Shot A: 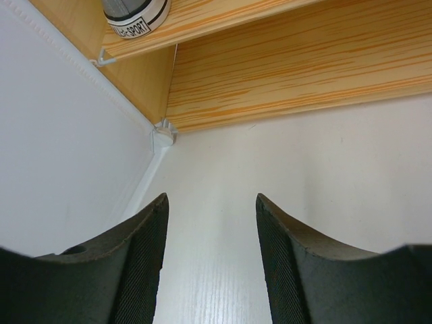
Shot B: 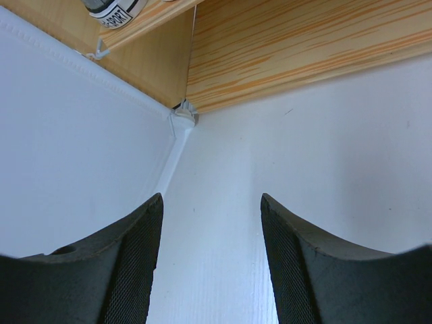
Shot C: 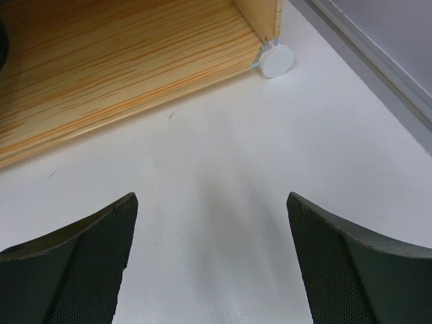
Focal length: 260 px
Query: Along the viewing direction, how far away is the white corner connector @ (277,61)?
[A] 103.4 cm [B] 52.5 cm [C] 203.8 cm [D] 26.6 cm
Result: [D] 26.6 cm
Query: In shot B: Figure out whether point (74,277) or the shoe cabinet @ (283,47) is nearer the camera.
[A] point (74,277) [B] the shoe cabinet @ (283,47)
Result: [A] point (74,277)
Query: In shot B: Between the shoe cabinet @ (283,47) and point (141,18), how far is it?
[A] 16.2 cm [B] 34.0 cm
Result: [A] 16.2 cm
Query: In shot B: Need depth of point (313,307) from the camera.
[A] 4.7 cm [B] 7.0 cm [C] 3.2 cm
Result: [B] 7.0 cm
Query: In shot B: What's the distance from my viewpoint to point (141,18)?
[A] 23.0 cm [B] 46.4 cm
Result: [A] 23.0 cm
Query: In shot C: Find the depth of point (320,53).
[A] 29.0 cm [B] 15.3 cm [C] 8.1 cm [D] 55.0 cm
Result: [A] 29.0 cm
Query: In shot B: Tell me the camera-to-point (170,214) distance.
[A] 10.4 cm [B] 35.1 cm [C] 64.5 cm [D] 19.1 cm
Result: [B] 35.1 cm
